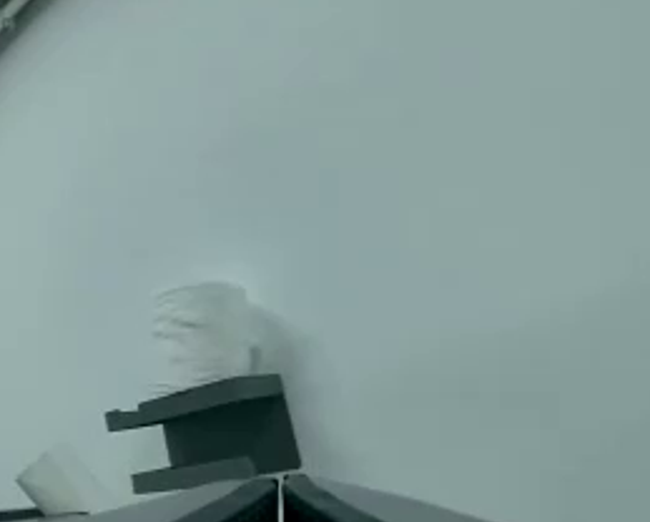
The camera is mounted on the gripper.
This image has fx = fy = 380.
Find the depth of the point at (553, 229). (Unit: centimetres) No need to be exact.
Maybe 33 centimetres.
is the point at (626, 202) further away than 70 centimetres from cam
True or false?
false
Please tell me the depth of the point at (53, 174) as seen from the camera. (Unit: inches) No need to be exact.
Maybe 25 inches.
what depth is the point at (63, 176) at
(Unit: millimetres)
Depth: 609 millimetres.
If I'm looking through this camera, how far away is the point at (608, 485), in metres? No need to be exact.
0.26 metres.
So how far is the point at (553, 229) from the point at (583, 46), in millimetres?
Around 226 millimetres.
